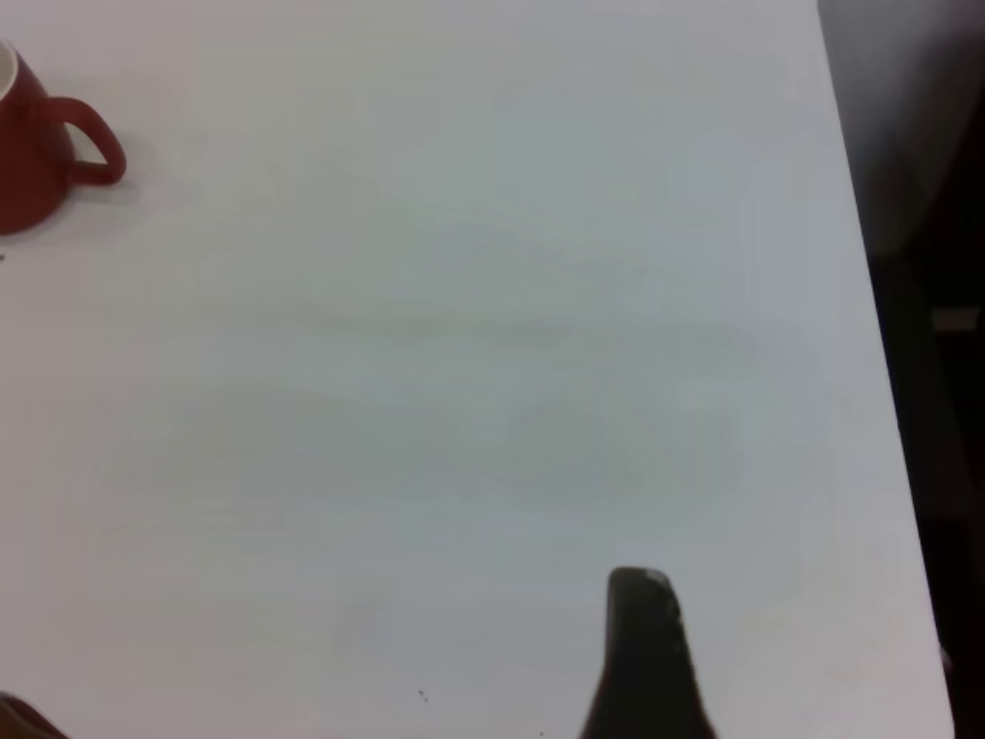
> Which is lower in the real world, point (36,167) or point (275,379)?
The one that's lower is point (275,379).
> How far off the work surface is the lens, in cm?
The camera is 46 centimeters above the work surface.
